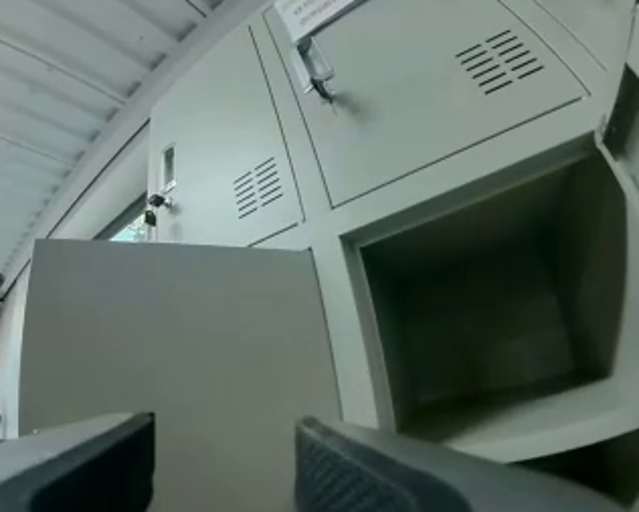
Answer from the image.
**Question:** Could you estimate how far point (470, 203) is from the camera? Roughly is fine.
**Answer:** 28 cm.

**Question:** From the camera's viewpoint, is point (75, 452) closer in than point (126, 94)?
**Answer:** Yes.

**Question:** Can you tell how far point (213, 227) is from the camera? Roughly is fine.
**Answer:** 39 cm.

**Question:** Guess how far point (332, 308) is from the lens. Roughly is fine.
**Answer:** 29 cm.

**Question:** Find the depth of point (310, 444). Roughly is fine.
**Answer:** 8 cm.

**Question:** Need depth of point (75, 484) from the camera. Roughly is fine.
**Answer:** 4 cm.

**Question:** Estimate the distance that separates point (470, 203) and point (75, 484). Roughly is fine.
**Answer:** 32 cm.

